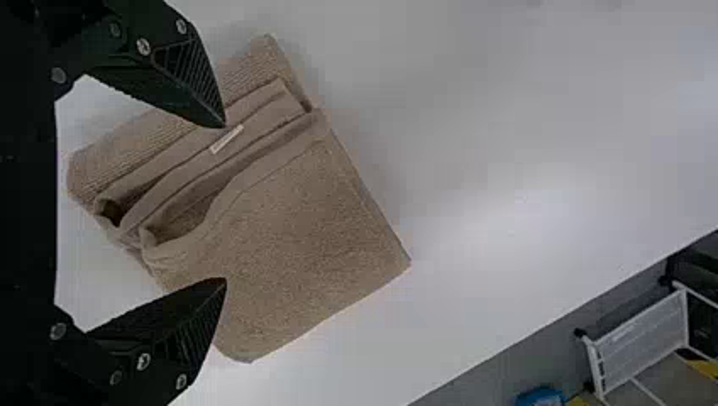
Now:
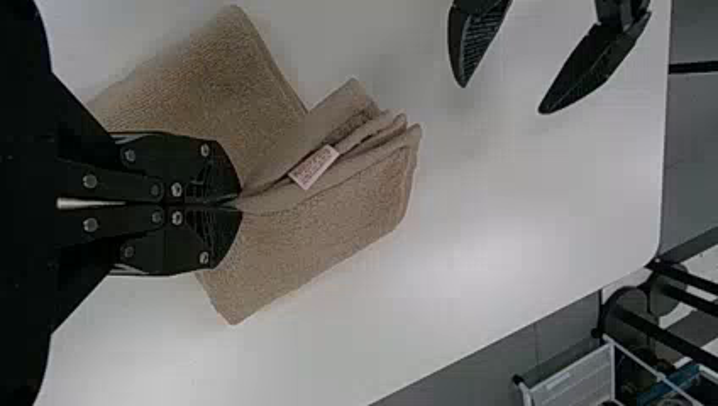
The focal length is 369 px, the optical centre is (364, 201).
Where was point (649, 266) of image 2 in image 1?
out of view
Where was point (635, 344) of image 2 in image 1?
[712, 288]
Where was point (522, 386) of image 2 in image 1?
[585, 339]
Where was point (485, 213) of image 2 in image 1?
[556, 176]
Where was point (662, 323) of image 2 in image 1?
out of view
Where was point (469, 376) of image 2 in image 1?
hidden
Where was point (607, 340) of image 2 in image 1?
[677, 287]
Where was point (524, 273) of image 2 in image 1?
[602, 235]
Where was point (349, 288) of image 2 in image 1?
[415, 271]
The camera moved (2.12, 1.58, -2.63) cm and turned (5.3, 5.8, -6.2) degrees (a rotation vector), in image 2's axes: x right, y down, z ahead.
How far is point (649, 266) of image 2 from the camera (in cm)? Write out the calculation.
Match in image 1: out of view, so can't triangulate
Depth ≈ 184.4 cm
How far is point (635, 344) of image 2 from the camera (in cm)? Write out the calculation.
Match in image 1: (712, 288)
Lens distortion: small
Corrected for the turn = (712, 288) rotated by (-5.3, -5.8, 6.2) degrees = (644, 350)
Shift in x = 644 - 635 = 9 px, too small to triangulate
Depth ≈ 202.0 cm
